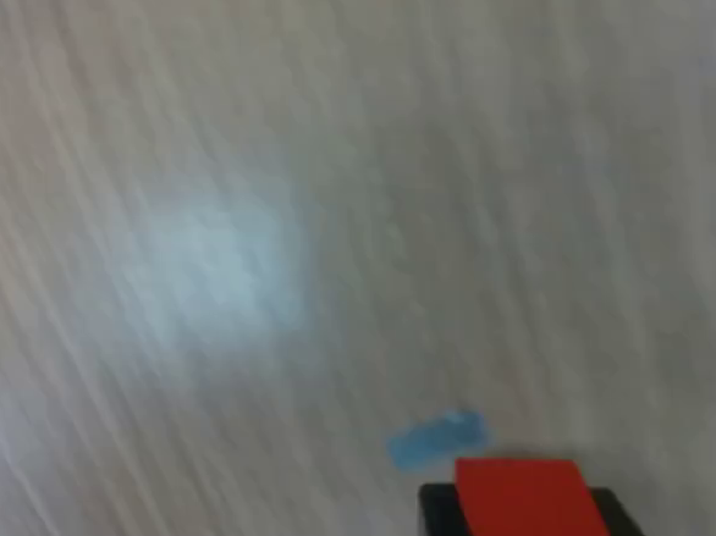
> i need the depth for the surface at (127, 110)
It's about 5.9 inches away.
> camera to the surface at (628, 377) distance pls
6.7 inches.
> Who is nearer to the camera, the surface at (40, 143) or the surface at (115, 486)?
Looks like the surface at (40, 143).
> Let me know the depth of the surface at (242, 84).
Depth: 5.8 inches.
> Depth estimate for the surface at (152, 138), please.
It's roughly 5.9 inches from the lens.
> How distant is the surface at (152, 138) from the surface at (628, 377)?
roughly 4.6 inches
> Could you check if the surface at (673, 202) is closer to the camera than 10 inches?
yes
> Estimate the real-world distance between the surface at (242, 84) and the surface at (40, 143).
About 1.7 inches.
